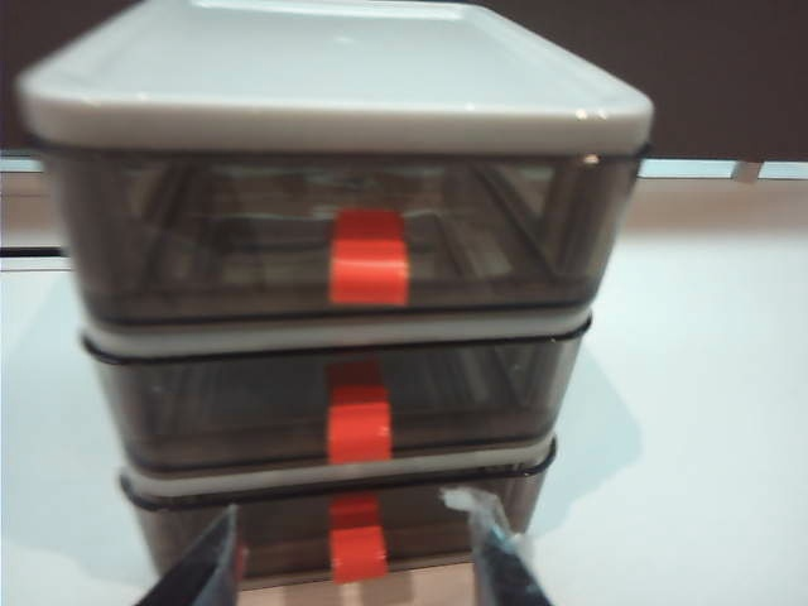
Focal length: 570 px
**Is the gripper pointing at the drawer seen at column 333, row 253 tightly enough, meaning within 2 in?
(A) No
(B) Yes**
B

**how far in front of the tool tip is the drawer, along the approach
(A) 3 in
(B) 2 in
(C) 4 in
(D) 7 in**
B

